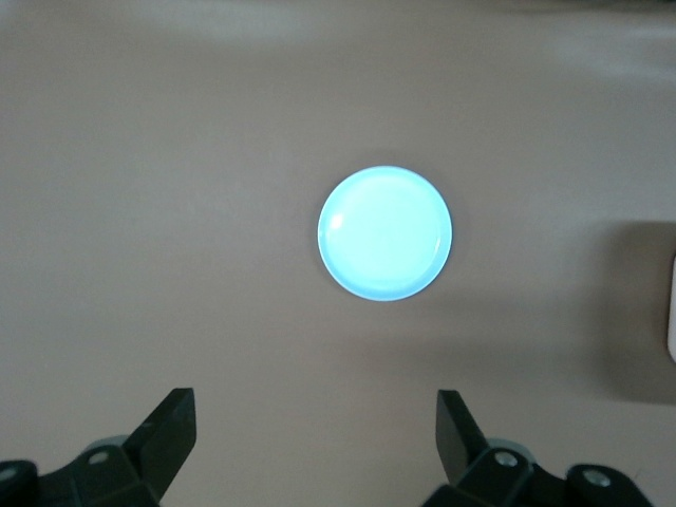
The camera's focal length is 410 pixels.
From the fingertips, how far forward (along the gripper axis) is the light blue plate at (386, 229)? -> 42.3 cm.
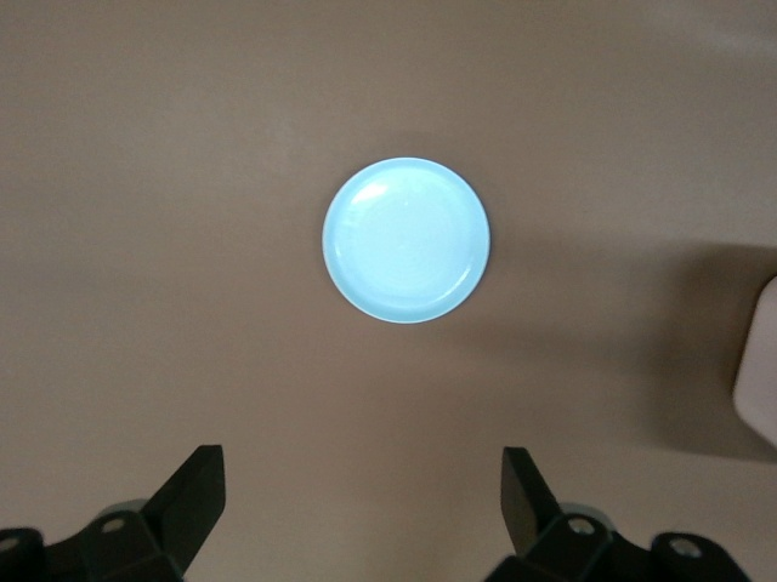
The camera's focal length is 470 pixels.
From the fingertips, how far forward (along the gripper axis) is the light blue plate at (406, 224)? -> 38.3 cm.
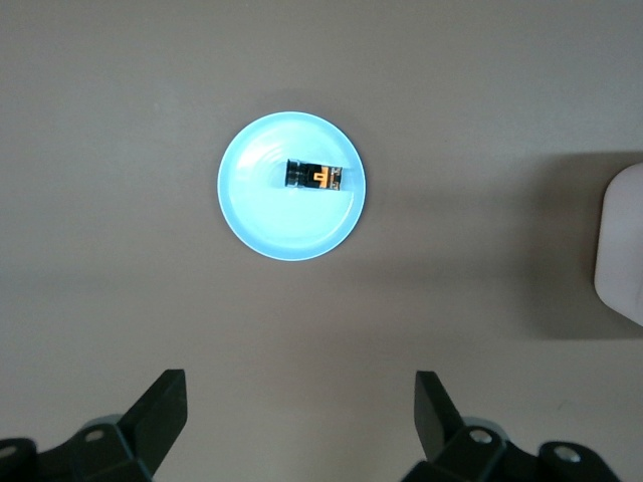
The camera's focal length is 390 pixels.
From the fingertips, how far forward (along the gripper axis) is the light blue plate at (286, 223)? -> 35.3 cm.
